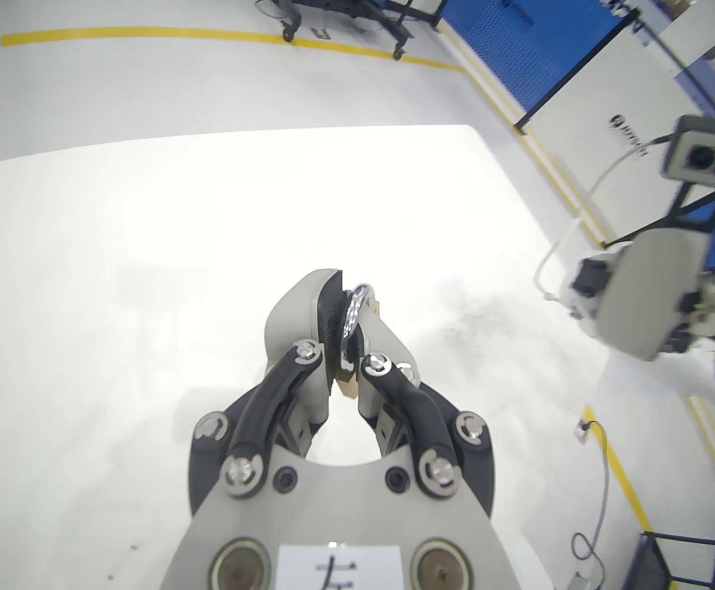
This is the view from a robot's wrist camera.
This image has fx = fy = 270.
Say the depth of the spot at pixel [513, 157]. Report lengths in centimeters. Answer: about 225.7 cm
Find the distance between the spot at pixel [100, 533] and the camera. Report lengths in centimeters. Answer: about 16.3 cm
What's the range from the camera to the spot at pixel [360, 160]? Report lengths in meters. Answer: about 0.393 m
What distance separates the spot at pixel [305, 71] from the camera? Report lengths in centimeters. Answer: about 154.1 cm
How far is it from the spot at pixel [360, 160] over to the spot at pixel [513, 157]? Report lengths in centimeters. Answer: about 254.7 cm
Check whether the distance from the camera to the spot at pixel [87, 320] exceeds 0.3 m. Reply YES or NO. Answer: NO
